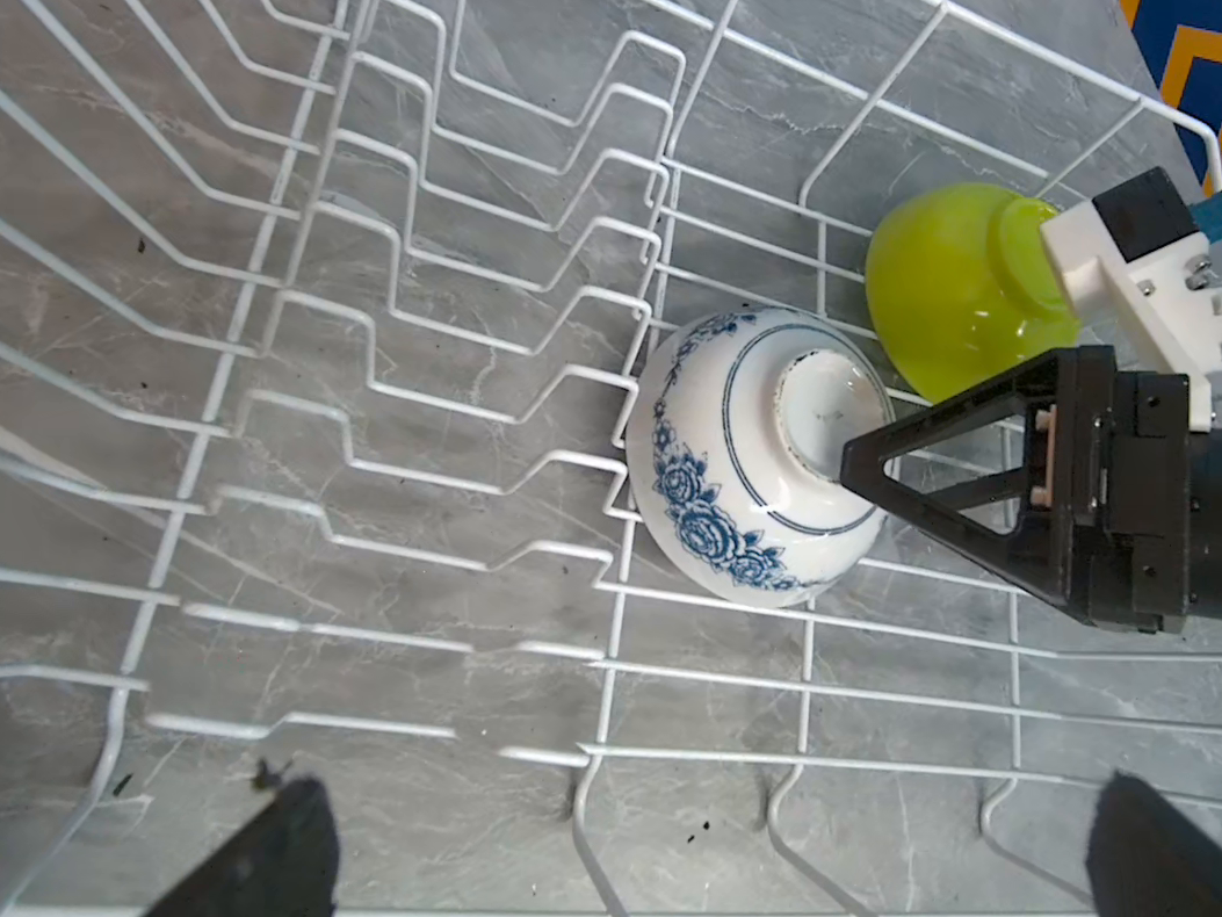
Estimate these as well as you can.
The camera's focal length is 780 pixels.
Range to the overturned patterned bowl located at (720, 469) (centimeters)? about 26.6 centimeters
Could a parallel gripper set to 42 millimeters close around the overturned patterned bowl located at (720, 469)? no
